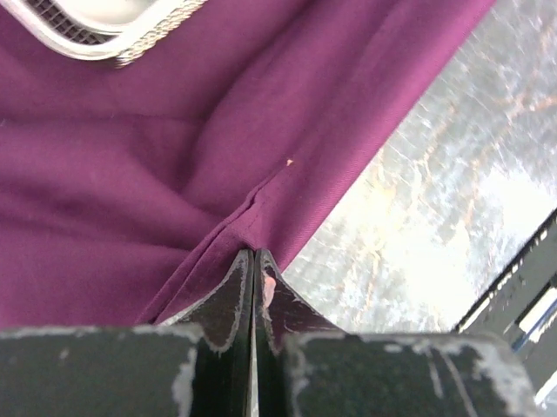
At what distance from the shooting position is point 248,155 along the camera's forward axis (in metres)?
0.236

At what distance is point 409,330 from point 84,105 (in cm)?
30.7

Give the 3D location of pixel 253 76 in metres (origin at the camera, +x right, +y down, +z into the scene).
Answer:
(-0.017, -0.087, 0.246)

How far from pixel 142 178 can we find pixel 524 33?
325mm

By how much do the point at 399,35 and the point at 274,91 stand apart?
8.0cm

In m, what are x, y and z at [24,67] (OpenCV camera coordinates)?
(-0.159, -0.089, 0.226)

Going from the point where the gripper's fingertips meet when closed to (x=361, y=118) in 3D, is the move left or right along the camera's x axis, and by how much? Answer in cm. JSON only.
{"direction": "right", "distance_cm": 5.7}

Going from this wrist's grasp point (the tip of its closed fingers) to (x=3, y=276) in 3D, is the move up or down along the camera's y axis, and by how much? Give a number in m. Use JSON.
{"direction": "down", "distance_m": 0.023}

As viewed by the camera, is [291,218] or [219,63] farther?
[219,63]

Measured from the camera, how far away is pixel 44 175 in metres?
0.216

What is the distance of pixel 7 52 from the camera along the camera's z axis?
0.223 m

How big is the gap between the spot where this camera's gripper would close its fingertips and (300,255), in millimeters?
145

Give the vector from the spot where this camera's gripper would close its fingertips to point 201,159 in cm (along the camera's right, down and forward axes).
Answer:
(-4.0, -5.1, 9.0)

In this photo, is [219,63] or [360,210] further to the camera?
[360,210]

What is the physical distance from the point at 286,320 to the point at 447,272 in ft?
0.954

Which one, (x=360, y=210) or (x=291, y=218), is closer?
(x=291, y=218)

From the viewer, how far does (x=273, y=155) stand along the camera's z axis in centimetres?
23.5

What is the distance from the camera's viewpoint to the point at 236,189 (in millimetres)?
234

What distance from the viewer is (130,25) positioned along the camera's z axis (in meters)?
0.175

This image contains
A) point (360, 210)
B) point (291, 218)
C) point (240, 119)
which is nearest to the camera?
point (291, 218)

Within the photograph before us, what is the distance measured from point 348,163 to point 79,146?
0.159 m

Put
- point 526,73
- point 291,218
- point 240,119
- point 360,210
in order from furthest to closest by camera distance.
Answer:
point 526,73
point 360,210
point 240,119
point 291,218

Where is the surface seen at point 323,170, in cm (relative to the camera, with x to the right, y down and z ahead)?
(2.5, -2.2, 21.8)

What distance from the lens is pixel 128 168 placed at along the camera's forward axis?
0.223 m

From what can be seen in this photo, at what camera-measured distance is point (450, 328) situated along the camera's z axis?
1.113 ft

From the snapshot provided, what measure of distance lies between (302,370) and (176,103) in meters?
0.245

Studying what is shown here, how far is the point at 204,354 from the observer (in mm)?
37
